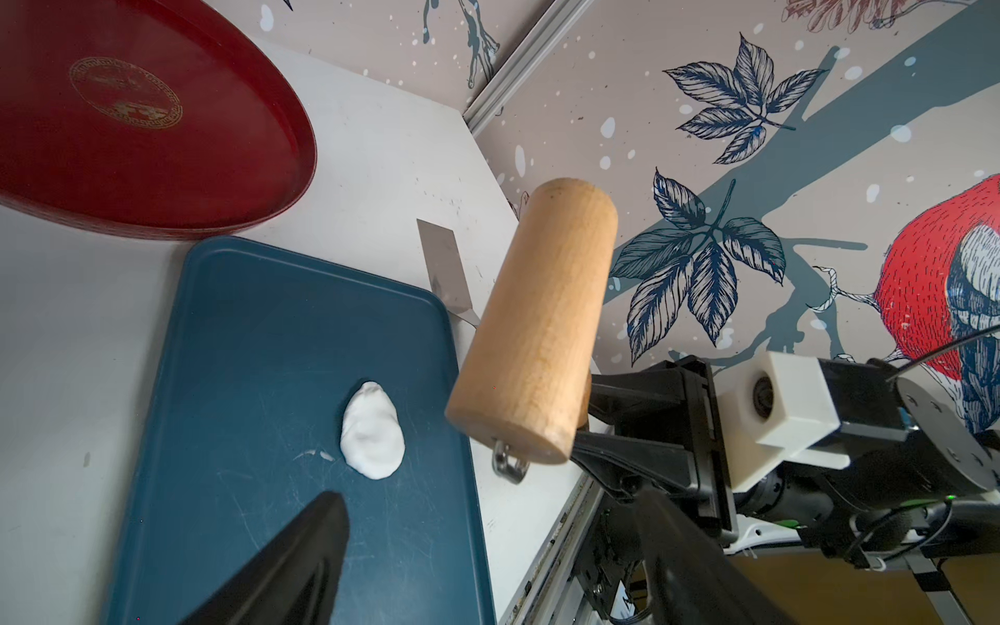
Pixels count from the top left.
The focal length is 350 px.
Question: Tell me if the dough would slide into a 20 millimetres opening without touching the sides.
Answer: no

